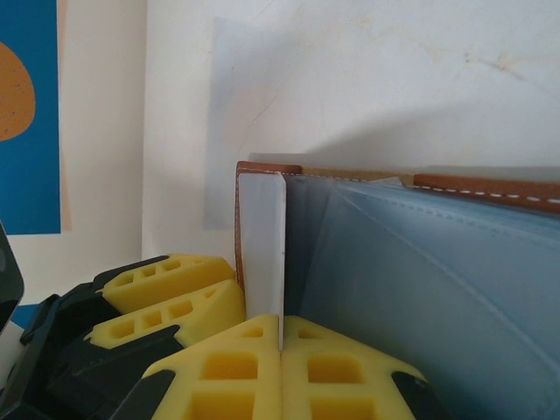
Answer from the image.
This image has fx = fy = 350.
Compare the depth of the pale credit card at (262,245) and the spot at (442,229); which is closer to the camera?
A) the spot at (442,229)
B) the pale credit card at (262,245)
A
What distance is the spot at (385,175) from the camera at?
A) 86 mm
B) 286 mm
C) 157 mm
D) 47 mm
A
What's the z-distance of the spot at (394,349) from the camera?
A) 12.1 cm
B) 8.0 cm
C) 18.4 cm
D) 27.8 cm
B
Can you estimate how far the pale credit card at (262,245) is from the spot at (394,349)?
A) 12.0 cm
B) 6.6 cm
B
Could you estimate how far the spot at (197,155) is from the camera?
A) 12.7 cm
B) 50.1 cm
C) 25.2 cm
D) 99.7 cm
C
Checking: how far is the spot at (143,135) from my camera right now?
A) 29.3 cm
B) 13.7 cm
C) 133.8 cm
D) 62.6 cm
D
